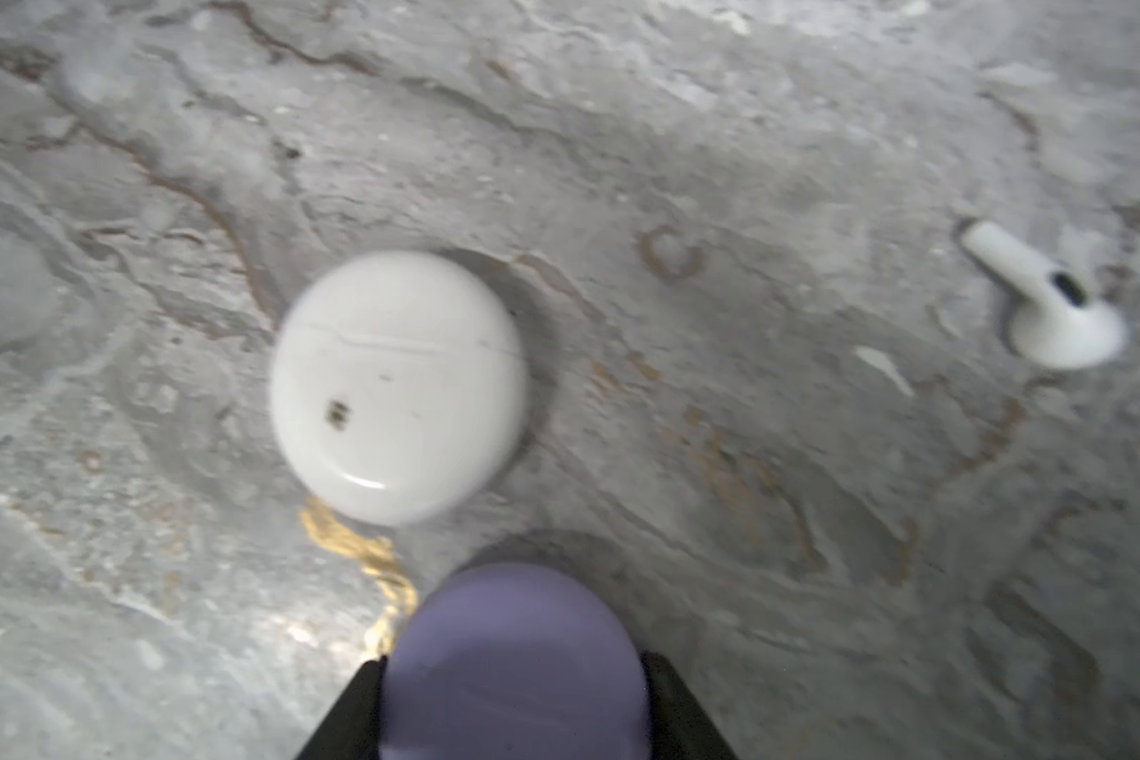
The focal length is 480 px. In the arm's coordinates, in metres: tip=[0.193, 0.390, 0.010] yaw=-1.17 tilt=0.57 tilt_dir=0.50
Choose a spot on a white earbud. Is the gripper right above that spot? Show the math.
White earbud: pixel (1070, 333)
Going straight down, the gripper lands at: (506, 686)
Error right in the image ≈ 0.107 m
Error up in the image ≈ 0.063 m
Image right, in the arm's axes = (cos(yaw), sin(yaw)) = (cos(-1.17), sin(-1.17)) = (0.390, -0.921)
Image up, in the arm's axes = (-sin(yaw), cos(yaw)) = (0.921, 0.390)
Move = error right · image right + error up · image up = 0.107 · (0.390, -0.921) + 0.063 · (0.921, 0.390) = (0.100, -0.074) m
Goal = tip + move = (0.193, 0.390) + (0.100, -0.074) = (0.293, 0.316) m
Length of the move = √(0.100² + (-0.074)²) = 0.124 m
Lined up (within 0.02 m)? 0.124 ≥ 0.02, so no
